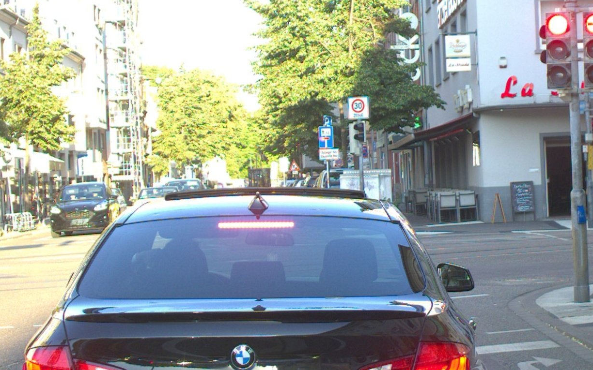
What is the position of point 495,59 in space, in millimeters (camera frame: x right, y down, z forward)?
(5615, -3530, 46615)

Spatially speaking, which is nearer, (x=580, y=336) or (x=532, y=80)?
(x=580, y=336)

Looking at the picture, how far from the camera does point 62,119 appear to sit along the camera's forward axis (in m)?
66.0

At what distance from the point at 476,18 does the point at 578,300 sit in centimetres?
3348

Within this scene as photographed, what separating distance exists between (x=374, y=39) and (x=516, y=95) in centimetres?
582

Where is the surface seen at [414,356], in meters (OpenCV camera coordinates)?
(0.40, 0.58, 5.66)

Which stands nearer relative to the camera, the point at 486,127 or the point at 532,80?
the point at 532,80

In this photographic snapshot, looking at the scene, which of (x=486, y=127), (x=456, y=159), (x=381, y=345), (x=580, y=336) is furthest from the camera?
(x=456, y=159)

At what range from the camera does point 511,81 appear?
46616 millimetres

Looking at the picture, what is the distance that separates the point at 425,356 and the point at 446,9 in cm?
5759

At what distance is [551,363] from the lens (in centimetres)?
1271

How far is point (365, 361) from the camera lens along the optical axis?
558 centimetres

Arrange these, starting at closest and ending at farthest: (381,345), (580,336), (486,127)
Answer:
1. (381,345)
2. (580,336)
3. (486,127)

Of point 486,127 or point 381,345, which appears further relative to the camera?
point 486,127

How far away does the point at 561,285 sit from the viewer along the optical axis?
20.9 metres

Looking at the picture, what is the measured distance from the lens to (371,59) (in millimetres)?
50040

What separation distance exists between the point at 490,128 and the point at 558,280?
27.0m

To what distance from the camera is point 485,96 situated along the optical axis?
4861cm

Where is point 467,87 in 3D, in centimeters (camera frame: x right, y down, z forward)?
(570, -324, 5515)

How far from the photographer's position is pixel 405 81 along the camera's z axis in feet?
164

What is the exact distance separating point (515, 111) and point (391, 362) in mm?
41455

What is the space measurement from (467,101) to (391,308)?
49984 millimetres

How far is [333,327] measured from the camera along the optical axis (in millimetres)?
5634
